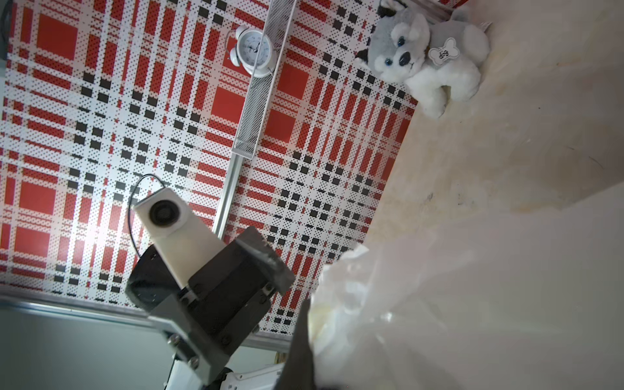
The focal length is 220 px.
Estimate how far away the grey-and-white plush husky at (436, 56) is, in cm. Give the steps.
True span ≈ 21.5 cm
Edges: (374, 29), (480, 76)
Apparent span = √((480 − 374)² + (76 − 29)²) = 116 px
Depth = focal length × true span / apparent span = 220 × 21.5 / 116 = 40.8 cm
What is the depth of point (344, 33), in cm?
58.8
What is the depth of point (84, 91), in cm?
51.7
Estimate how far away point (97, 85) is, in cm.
51.9
